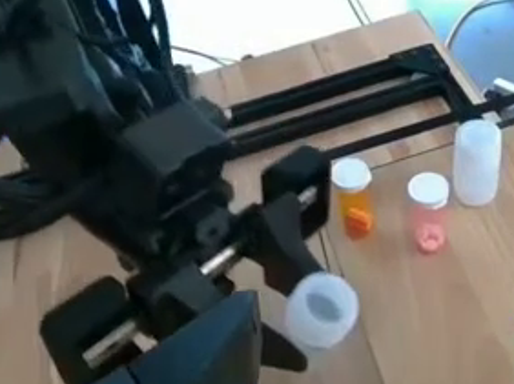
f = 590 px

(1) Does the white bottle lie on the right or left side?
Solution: right
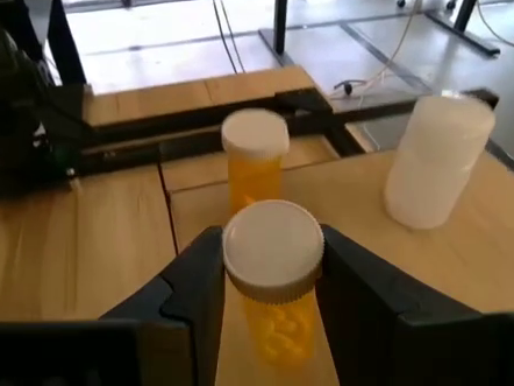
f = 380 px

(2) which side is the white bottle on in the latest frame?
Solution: right
